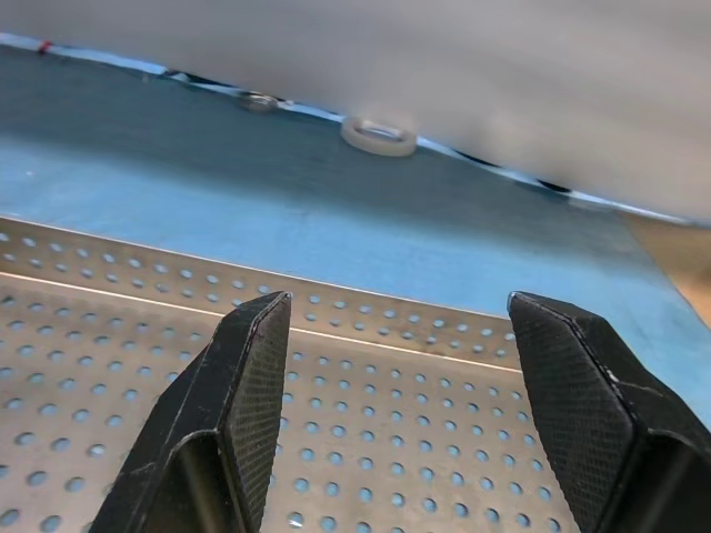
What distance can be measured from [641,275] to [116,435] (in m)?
0.423

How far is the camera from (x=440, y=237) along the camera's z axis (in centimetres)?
37.6

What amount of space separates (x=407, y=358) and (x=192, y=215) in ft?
0.617

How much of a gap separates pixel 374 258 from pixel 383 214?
0.070 metres

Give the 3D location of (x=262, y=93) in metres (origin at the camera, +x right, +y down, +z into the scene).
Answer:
(-0.106, -0.214, 0.537)

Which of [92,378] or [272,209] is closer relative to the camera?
[92,378]

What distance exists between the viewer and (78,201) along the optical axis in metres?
0.314

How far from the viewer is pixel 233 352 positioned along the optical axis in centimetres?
7.2

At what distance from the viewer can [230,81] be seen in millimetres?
533

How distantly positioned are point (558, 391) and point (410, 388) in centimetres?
16.8

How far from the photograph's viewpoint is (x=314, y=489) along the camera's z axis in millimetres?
186

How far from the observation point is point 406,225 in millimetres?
378

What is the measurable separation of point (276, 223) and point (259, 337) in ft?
0.881

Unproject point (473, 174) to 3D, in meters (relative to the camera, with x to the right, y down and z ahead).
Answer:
(0.143, -0.107, 0.505)

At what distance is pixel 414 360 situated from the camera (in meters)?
0.258

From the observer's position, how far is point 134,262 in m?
0.245

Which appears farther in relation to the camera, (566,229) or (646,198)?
(646,198)

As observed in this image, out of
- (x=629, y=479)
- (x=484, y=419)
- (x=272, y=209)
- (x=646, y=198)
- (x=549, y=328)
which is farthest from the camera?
(x=646, y=198)

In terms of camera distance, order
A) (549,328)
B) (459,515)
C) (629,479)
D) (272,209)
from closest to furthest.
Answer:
(629,479) → (549,328) → (459,515) → (272,209)

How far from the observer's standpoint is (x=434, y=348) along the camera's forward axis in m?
0.264

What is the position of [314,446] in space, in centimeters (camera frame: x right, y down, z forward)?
(-1.6, 8.2, 20.1)

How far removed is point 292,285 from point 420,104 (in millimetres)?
349
